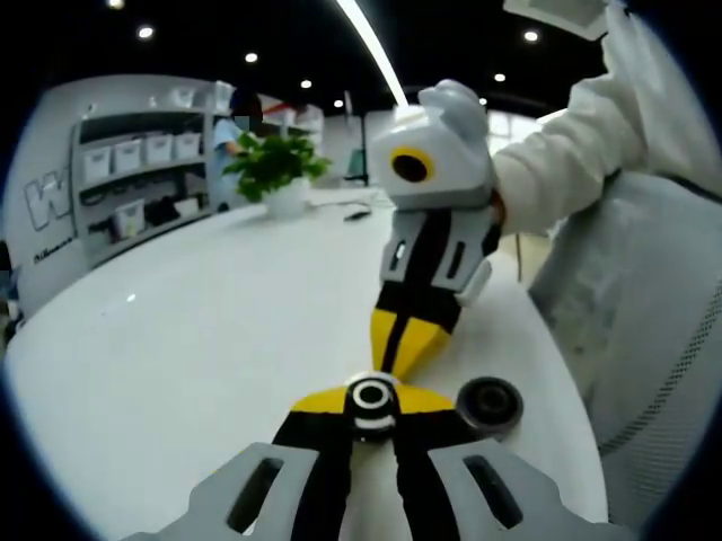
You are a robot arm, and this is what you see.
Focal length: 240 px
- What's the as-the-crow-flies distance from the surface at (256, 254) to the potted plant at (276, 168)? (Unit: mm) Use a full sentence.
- The distance separating the surface at (256, 254) and the potted plant at (276, 168) is roughly 386mm.
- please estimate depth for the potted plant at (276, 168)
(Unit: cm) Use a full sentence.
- The potted plant at (276, 168) is at a depth of 65cm.
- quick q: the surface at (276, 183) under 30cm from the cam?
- no
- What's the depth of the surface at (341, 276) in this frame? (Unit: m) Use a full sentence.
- Measured from the camera, the surface at (341, 276) is 0.31m away.
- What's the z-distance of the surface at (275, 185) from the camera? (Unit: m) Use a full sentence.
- The distance between the lens and the surface at (275, 185) is 0.67m.
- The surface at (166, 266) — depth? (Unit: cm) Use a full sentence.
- The surface at (166, 266) appears at a camera distance of 38cm.
